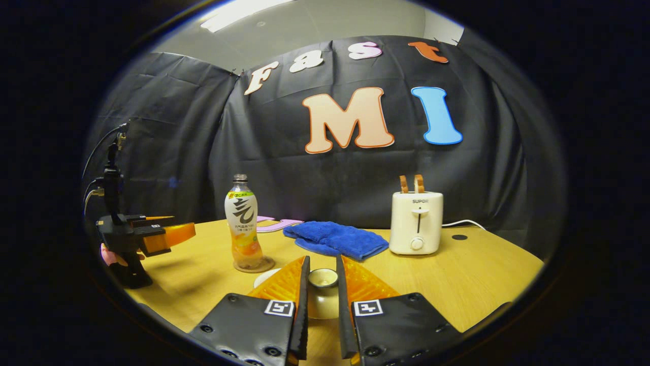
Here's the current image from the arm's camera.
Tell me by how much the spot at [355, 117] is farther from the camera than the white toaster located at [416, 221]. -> Around 32.4 cm, I think.
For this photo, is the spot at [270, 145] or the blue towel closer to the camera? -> The blue towel is closer.
